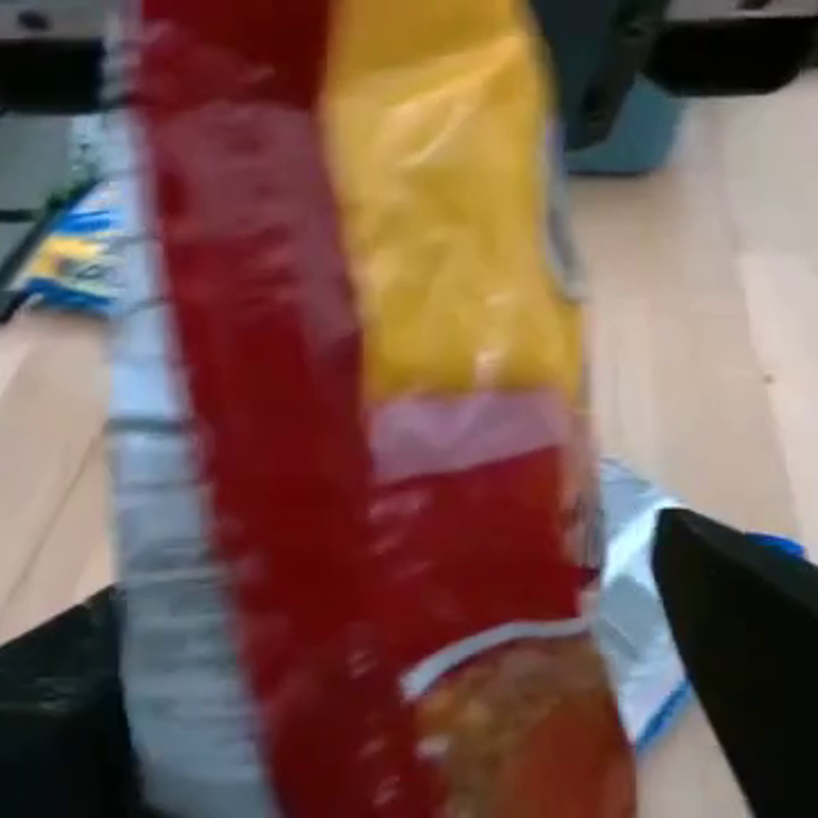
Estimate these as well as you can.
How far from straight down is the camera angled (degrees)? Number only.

42

